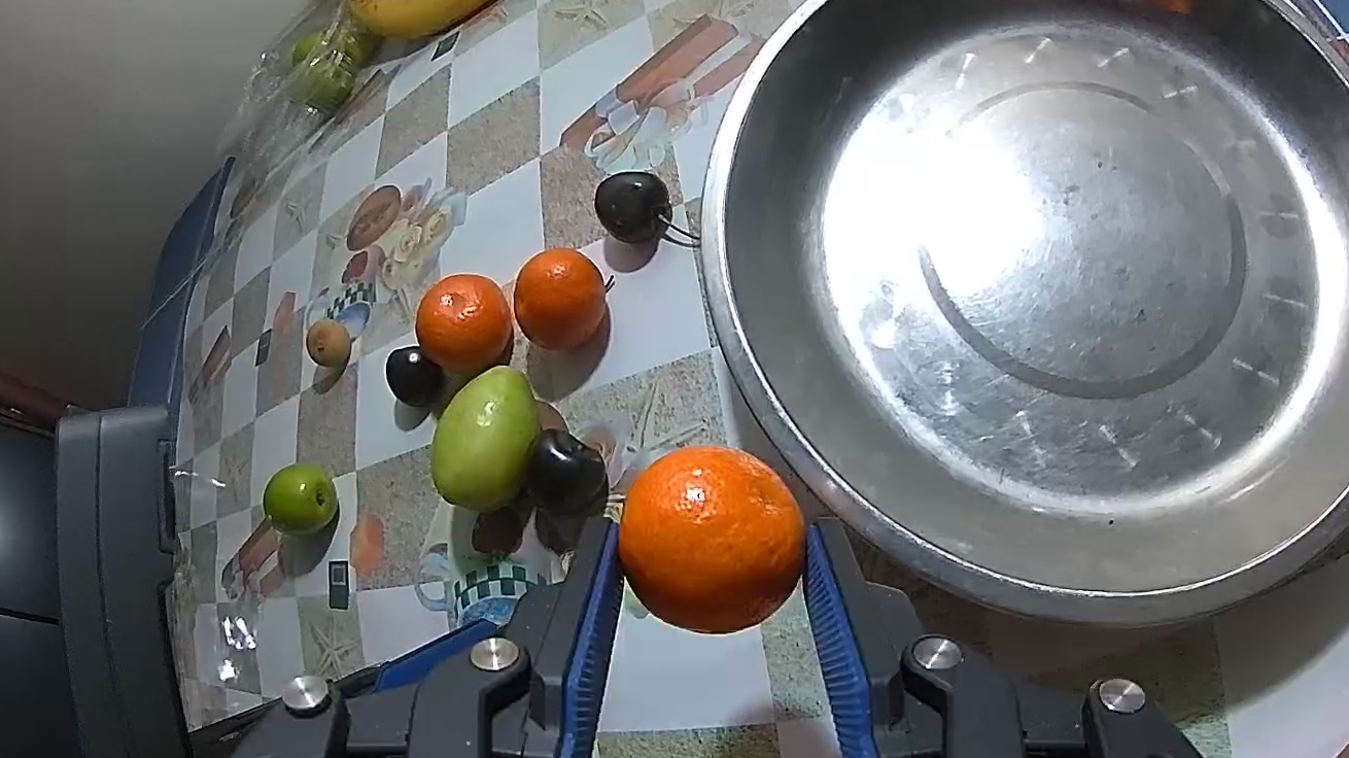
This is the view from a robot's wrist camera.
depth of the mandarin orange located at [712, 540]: 10.6 centimeters
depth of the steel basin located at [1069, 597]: 11.8 centimeters
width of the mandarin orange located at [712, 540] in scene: 3.4 centimeters
